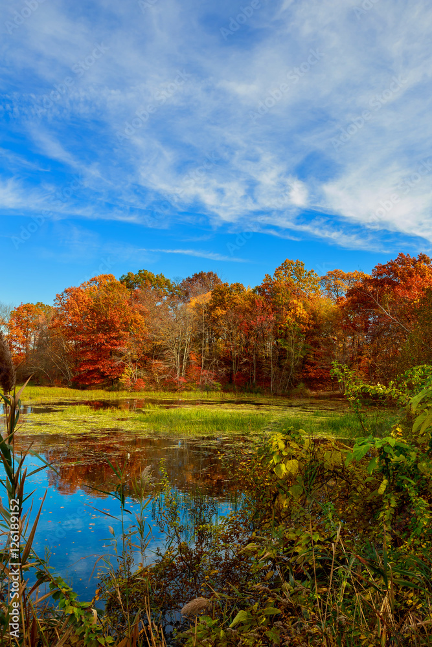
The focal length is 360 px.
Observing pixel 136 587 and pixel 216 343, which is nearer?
pixel 136 587

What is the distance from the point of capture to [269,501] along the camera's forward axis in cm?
307

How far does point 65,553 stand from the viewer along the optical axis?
3629 mm

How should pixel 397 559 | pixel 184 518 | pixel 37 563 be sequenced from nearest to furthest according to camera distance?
pixel 37 563 → pixel 397 559 → pixel 184 518

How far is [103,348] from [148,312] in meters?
4.13

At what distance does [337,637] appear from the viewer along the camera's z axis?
4.18 feet

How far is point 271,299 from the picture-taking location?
2389cm

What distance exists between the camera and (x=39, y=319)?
110 feet

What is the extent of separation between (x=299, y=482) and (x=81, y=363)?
80.4 ft

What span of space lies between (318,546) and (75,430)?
9.47 meters

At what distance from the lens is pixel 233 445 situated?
25.4 ft

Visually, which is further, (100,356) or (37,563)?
(100,356)

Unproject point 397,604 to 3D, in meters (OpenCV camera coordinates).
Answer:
(0.76, 1.17, 1.51)

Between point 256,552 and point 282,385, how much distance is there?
20262 millimetres

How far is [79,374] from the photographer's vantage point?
26250mm

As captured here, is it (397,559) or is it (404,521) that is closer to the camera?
(397,559)

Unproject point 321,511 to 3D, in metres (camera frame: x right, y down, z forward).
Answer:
(0.86, 1.52, 2.95)

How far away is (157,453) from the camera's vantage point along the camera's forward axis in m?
7.35

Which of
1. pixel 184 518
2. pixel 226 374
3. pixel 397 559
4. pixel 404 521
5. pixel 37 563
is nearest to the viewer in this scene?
pixel 37 563

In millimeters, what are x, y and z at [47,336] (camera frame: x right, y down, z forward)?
(-14162, 1117, 30578)

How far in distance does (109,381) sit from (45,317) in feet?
40.0

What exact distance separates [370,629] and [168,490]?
3.25m

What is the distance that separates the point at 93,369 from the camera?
25500mm
